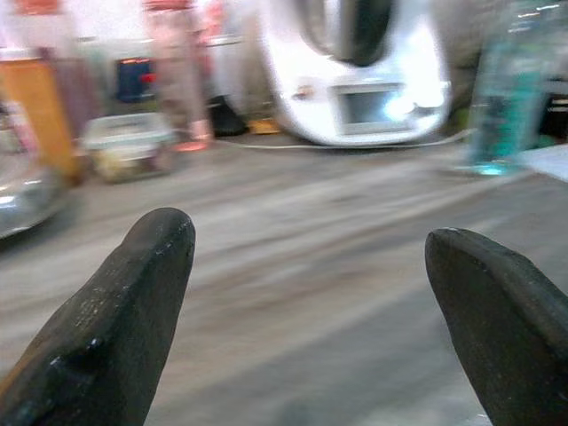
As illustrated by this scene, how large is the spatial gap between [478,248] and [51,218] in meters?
0.440

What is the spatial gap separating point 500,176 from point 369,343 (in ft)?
1.136

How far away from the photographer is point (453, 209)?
0.392 meters

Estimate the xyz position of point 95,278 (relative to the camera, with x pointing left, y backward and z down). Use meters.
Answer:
(0.036, -0.068, 0.013)

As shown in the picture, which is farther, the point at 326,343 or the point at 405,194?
the point at 405,194

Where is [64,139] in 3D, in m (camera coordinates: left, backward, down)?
(0.274, -0.443, -0.087)

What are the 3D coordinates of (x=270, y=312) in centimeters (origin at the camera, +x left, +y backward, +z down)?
(1.2, -26.2, 7.4)

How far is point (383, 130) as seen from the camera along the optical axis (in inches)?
21.88

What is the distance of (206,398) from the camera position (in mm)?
204

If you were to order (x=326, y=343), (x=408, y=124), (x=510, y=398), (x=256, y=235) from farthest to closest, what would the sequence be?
1. (x=408, y=124)
2. (x=256, y=235)
3. (x=326, y=343)
4. (x=510, y=398)

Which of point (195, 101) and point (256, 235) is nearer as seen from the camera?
point (256, 235)

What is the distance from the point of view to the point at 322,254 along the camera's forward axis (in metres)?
0.326

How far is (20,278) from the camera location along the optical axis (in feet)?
1.013

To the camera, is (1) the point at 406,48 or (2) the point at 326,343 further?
(1) the point at 406,48

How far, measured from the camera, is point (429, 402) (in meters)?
0.198

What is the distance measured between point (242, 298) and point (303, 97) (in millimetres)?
362

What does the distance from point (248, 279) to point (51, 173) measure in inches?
10.49

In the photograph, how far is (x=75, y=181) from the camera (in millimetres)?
469

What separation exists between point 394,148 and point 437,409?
0.437 metres

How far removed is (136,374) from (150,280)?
0.017 meters

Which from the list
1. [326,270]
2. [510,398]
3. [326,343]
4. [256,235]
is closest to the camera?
[510,398]

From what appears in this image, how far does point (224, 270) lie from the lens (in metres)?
0.308

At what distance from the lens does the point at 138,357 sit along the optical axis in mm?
67
